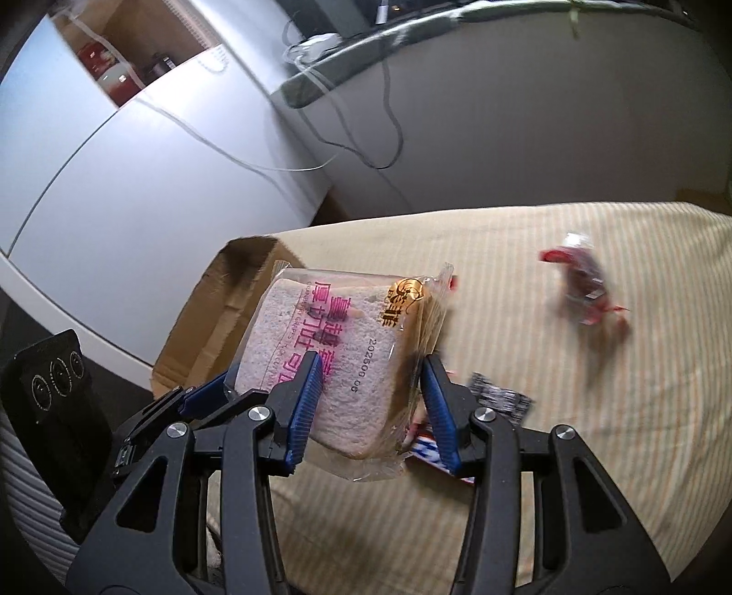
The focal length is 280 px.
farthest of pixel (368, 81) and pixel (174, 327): Pixel (368, 81)
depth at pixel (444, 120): 499 millimetres
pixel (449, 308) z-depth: 243 millimetres
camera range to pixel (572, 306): 165 millimetres
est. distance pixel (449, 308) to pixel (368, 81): 503 millimetres
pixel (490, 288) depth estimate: 232 millimetres
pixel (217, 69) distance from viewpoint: 420 millimetres
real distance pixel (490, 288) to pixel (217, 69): 693 millimetres
